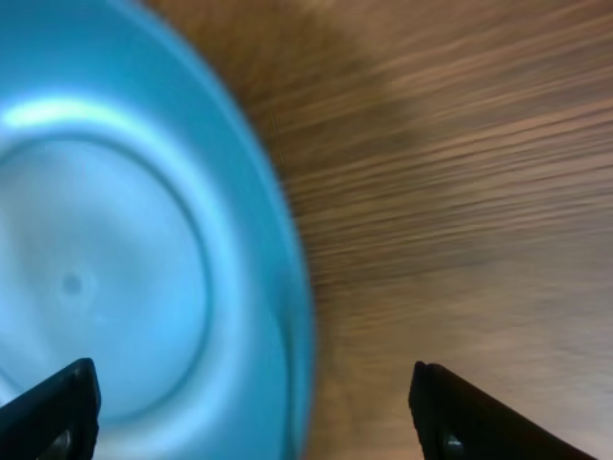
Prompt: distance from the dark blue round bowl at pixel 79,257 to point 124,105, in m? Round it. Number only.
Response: 0.06

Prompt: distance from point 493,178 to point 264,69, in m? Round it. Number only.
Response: 0.08

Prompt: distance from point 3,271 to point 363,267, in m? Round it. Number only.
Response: 0.15

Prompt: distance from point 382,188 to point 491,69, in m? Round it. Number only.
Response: 0.05

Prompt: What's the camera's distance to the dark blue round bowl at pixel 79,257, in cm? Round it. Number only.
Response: 16

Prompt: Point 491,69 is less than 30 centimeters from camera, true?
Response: yes

